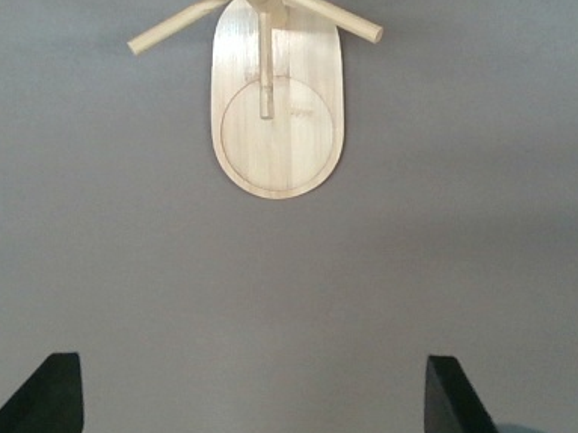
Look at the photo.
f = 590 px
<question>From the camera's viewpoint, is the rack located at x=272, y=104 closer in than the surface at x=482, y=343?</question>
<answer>yes</answer>
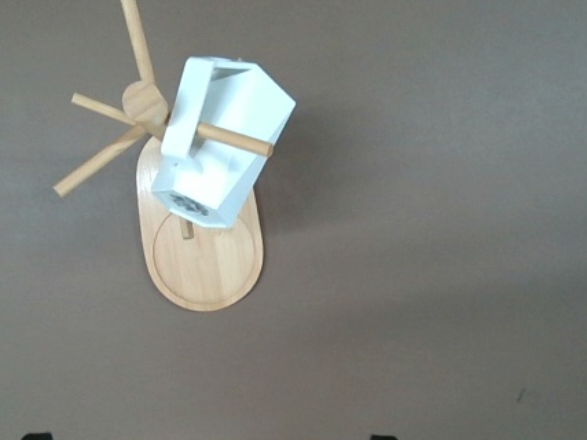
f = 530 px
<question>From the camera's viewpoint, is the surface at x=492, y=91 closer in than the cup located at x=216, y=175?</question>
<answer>no</answer>
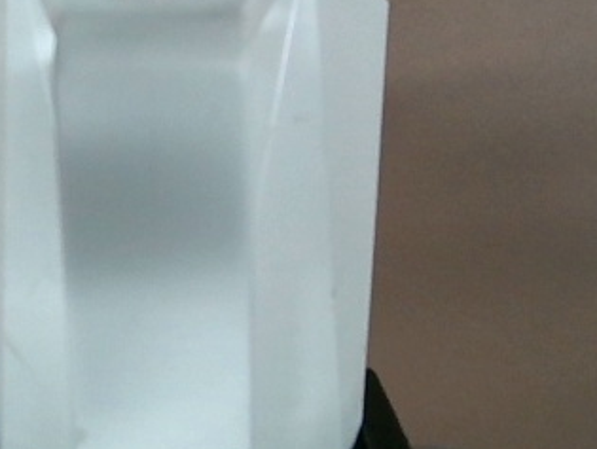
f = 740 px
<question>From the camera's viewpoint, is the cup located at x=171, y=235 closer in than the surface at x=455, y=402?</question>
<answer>yes</answer>
